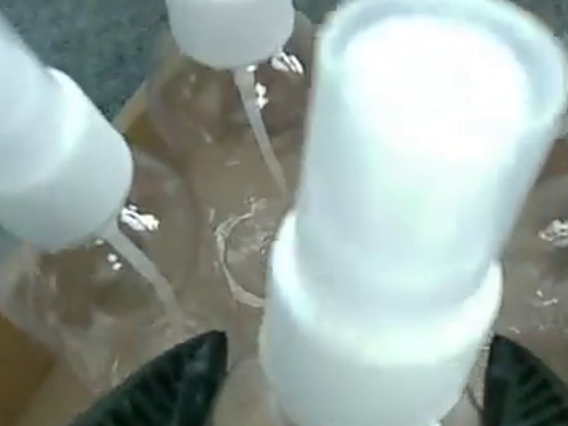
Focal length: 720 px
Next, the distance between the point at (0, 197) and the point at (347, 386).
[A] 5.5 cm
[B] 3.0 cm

[A]

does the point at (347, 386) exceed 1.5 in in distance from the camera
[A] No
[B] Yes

[B]

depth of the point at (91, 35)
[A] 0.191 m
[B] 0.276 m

[B]

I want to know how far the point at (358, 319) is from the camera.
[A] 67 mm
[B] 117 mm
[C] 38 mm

[A]

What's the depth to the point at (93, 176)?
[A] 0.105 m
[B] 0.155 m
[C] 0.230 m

[A]

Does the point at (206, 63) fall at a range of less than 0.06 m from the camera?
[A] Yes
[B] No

[B]

